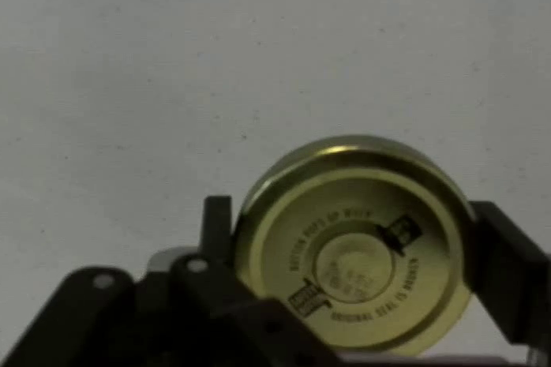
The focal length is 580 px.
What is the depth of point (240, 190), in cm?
25.2
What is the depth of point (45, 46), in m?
0.234
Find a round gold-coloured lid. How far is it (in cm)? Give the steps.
Pixel: (354, 221)
Opposite edges: (266, 174), (463, 310)
Size in the image = √((463 - 266)² + (310 - 174)²) = 239 px
Real size ≈ 6.2 cm
Depth = focal length × real size / size in the image = 580 × 6.2 / 239 = 15.0 cm
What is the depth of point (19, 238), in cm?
26.0
